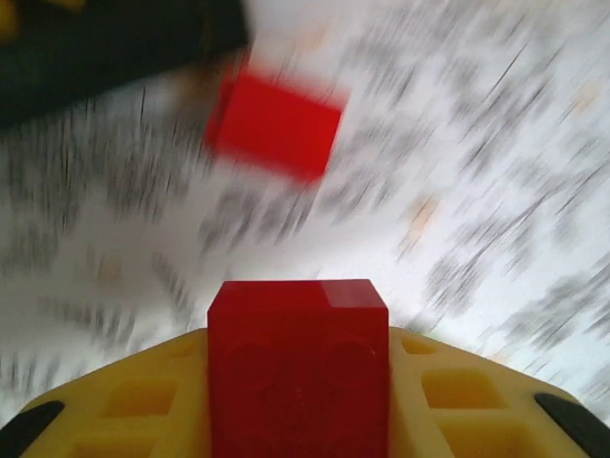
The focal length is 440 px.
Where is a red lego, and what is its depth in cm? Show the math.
Location: (297, 363)
Edge pixels: (208, 368), (388, 368)
Size in pixels = 388 - 208 = 180 px
Real size: about 3.0 cm
Depth = focal length * real size / size in pixels = 440 * 3.0 / 180 = 7.3 cm
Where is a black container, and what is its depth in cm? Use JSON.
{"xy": [72, 55], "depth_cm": 13.2}
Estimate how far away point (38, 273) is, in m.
0.161
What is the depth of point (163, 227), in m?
0.169
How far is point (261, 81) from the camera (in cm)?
14.8
